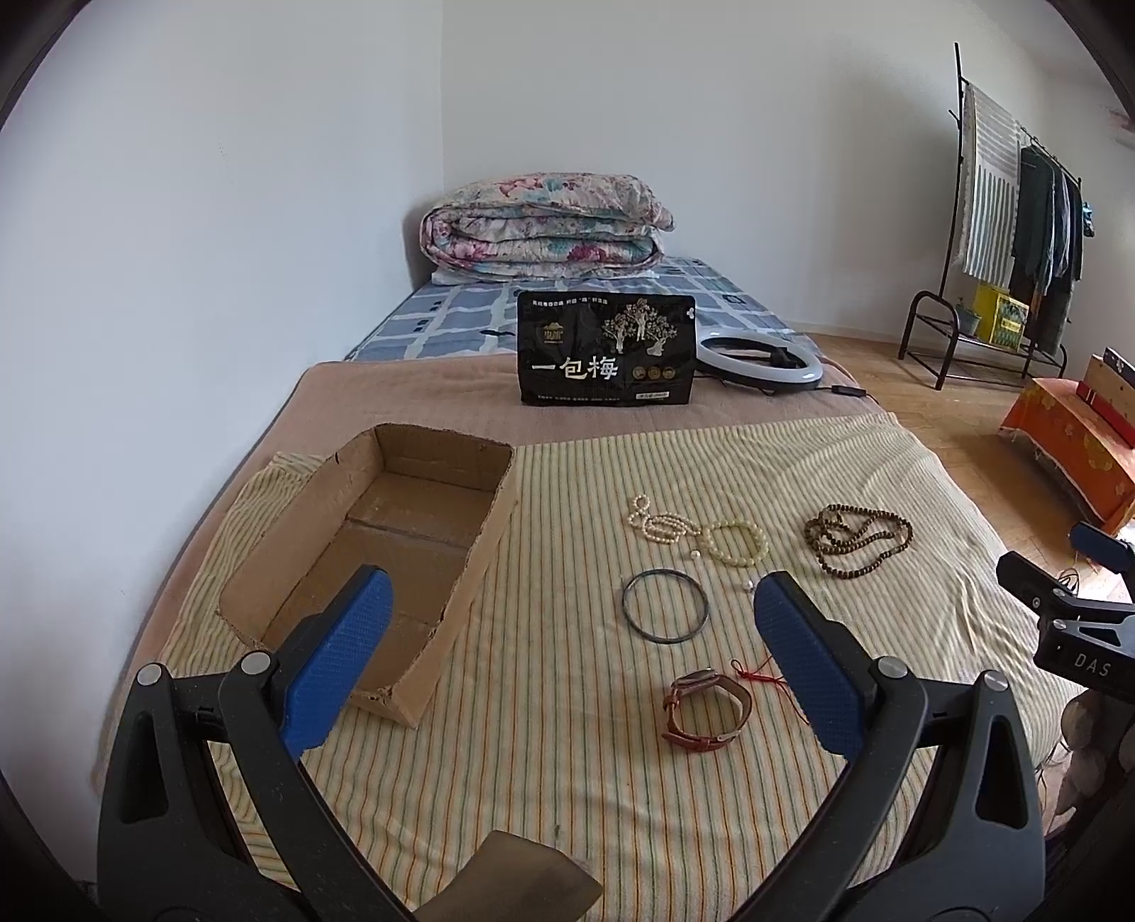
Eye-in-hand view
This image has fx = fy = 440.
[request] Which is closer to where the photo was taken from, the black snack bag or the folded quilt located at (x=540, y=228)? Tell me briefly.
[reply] It's the black snack bag.
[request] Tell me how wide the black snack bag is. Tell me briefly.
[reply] That'd be about 14.8 centimeters.
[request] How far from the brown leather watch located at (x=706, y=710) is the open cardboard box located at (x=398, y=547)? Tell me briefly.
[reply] Approximately 28.8 centimeters.
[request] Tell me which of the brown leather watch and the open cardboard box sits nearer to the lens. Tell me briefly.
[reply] The brown leather watch is in front.
